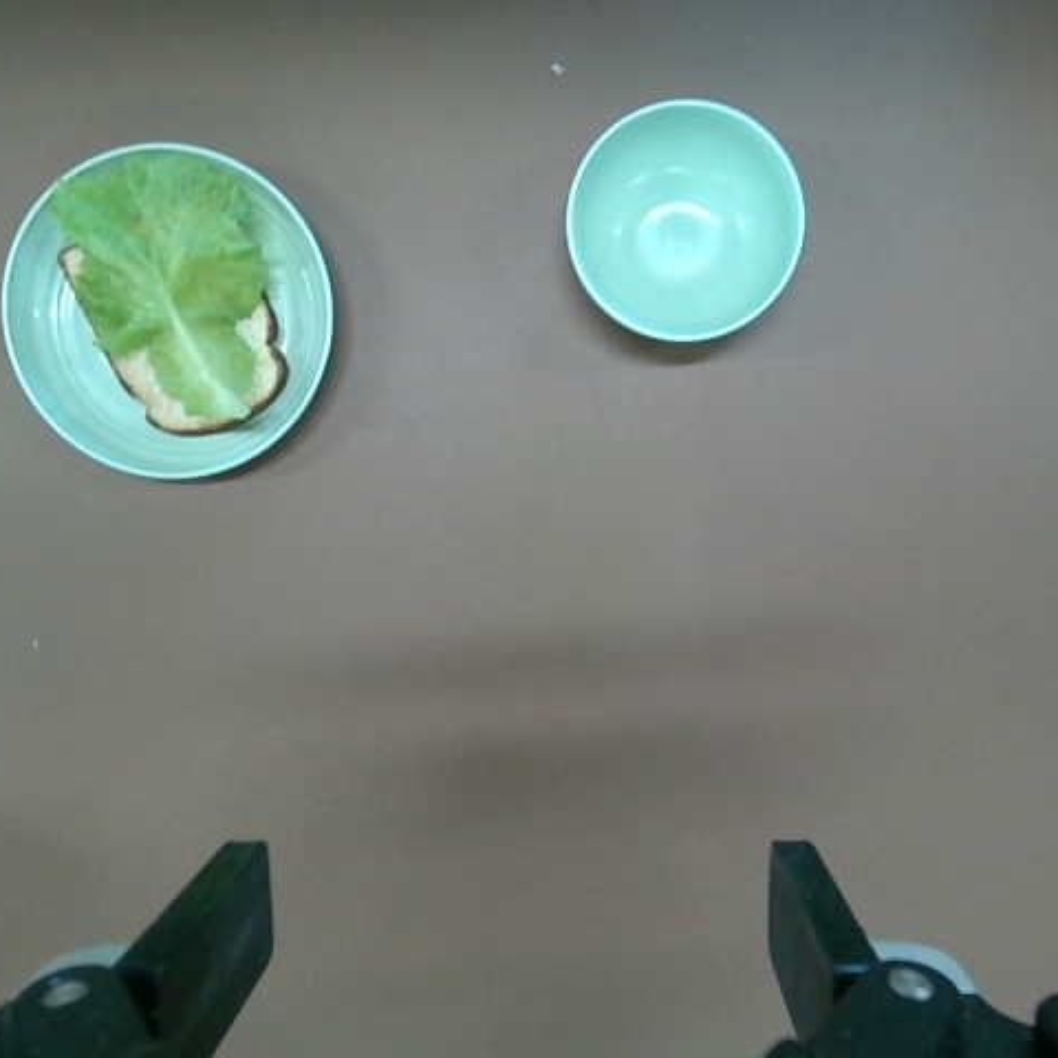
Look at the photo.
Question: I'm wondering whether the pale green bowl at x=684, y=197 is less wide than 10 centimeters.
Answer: no

